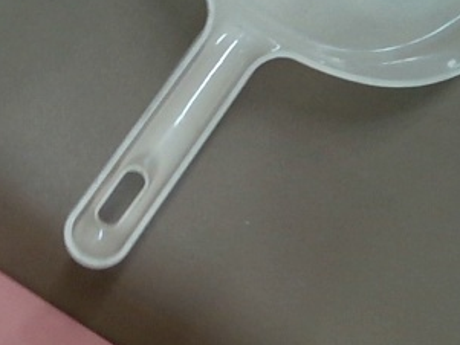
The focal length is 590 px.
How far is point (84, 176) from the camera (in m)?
0.35
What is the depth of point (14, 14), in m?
0.33
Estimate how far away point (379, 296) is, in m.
0.36
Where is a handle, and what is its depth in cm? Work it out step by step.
Location: (106, 223)
Opposite edges: (78, 259), (247, 31)
Apparent span = √((247 − 78)² + (259 − 31)²) = 284 px
Physical span ≈ 12.9 cm
Distance from the camera = focal length × physical span / apparent span = 590 × 12.9 / 284 = 26.8 cm
